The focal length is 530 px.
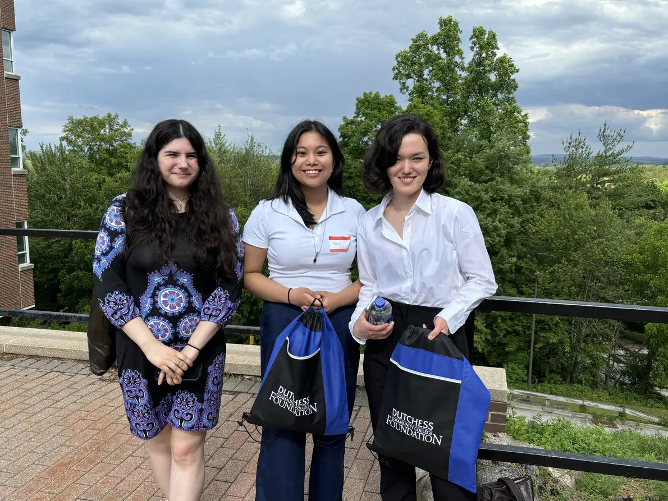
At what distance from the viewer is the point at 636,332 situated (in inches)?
1713

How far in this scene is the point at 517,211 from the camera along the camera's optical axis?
3155 cm

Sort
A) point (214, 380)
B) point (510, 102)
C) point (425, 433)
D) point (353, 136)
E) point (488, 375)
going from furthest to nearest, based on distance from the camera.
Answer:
point (510, 102), point (353, 136), point (488, 375), point (214, 380), point (425, 433)

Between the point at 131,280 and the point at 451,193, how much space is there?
2872 cm

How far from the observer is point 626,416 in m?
29.8

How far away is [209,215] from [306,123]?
60cm

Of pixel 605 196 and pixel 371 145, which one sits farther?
pixel 605 196

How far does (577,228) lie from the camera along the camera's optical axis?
33156 mm

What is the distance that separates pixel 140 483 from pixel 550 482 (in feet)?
7.49

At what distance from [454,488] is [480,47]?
119 ft

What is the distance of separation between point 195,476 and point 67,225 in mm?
36948

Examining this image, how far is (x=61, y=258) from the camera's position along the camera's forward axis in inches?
1448

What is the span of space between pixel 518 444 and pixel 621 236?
115 ft

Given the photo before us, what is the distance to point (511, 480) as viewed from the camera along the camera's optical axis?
2355 mm

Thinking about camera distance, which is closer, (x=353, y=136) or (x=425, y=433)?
(x=425, y=433)

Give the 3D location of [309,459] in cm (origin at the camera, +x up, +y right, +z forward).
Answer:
(-127, -15, 321)

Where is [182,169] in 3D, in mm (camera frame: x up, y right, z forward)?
(347, -644, 2256)

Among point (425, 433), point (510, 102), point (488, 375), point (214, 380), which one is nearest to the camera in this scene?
point (425, 433)

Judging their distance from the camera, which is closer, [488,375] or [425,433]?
[425,433]

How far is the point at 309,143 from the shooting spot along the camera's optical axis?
2.32 meters

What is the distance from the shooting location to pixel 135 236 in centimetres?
218

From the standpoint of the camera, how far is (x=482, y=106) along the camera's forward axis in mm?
32938

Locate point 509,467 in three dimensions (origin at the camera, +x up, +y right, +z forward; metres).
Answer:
(-1.18, 0.95, 2.88)
